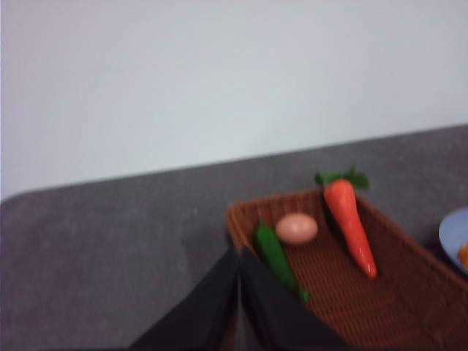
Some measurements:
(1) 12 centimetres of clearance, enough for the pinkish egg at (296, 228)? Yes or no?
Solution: yes
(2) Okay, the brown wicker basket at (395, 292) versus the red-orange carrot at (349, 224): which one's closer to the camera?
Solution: the brown wicker basket
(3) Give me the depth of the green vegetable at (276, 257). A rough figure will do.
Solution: around 41 centimetres
